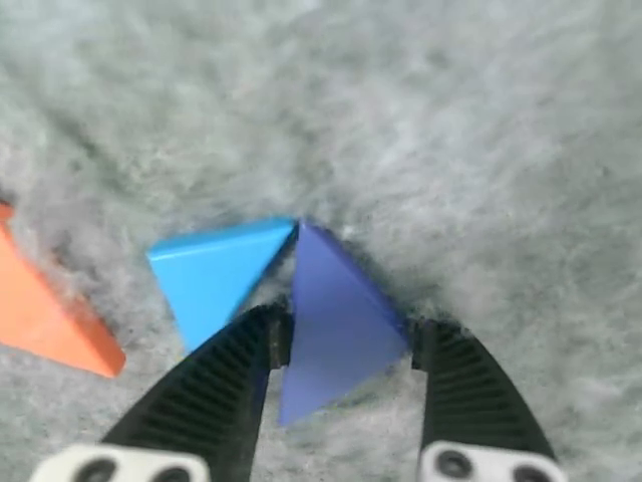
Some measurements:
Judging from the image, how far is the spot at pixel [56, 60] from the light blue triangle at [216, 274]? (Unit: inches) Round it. approximately 2 inches
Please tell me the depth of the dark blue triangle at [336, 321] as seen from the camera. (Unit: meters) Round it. approximately 0.11 meters
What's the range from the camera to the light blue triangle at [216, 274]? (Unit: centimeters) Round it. approximately 11 centimeters
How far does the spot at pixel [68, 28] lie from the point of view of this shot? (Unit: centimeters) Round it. approximately 9 centimeters
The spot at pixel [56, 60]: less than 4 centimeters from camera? no
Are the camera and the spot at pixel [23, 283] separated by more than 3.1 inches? yes
